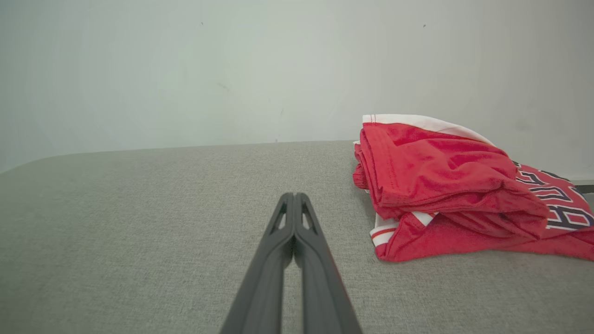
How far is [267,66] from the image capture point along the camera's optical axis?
61.5 centimetres

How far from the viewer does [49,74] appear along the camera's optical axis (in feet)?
2.189

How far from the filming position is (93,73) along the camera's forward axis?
65.8 cm

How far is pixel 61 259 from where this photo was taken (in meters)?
0.231

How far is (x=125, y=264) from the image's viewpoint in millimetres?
218

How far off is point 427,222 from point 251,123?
1.945ft

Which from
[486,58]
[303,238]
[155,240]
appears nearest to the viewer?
[303,238]

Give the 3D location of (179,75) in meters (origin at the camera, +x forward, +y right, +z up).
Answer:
(0.644, -0.327, 0.265)

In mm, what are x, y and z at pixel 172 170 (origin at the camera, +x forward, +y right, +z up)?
(388, -206, -3)

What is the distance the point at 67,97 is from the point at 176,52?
423 millimetres

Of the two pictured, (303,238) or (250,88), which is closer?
(303,238)

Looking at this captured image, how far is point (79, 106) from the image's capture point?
71.8 cm

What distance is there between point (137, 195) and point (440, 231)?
37.8 centimetres

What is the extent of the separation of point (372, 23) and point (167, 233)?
2.021ft

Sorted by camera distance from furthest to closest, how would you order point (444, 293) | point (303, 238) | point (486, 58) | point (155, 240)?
1. point (486, 58)
2. point (155, 240)
3. point (444, 293)
4. point (303, 238)

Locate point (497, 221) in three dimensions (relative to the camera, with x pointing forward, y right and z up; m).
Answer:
(0.188, 0.173, -0.045)

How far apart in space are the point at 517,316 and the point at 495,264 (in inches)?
1.73

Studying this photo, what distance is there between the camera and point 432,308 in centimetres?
16.7

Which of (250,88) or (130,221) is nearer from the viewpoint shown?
(130,221)

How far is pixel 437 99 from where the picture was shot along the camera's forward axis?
626mm

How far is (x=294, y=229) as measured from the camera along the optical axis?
8.1cm

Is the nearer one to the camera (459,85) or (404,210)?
(404,210)

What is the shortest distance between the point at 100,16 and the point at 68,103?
31.9cm
